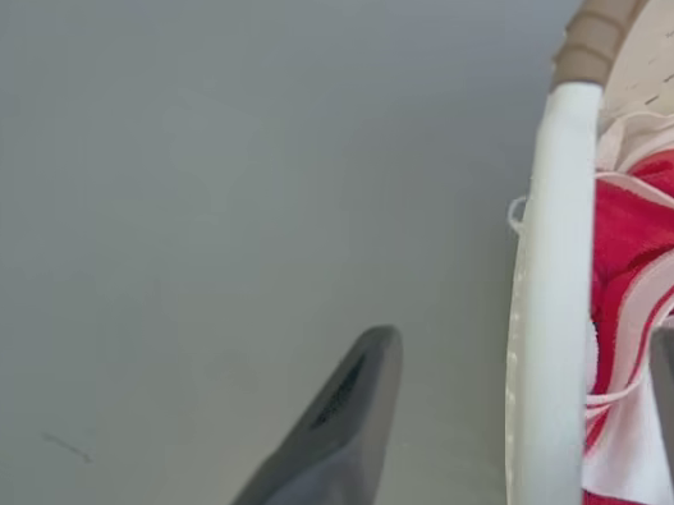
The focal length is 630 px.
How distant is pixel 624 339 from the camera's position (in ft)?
0.537

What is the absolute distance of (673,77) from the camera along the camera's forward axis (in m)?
0.168

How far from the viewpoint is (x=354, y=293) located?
26.5 cm

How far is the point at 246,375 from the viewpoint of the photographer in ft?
0.886

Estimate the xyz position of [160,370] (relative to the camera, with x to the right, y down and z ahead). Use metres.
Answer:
(-0.069, 0.048, 0.274)

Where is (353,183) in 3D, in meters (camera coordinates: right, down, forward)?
(0.007, -0.028, 0.270)

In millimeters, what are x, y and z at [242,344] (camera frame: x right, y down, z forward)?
(-37, 38, 271)

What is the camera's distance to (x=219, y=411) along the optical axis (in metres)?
0.271

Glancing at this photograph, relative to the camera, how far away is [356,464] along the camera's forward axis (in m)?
0.081

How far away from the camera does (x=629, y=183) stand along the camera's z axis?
174 mm

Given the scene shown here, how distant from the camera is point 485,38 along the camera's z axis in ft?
0.851

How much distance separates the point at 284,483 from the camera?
7.6 centimetres
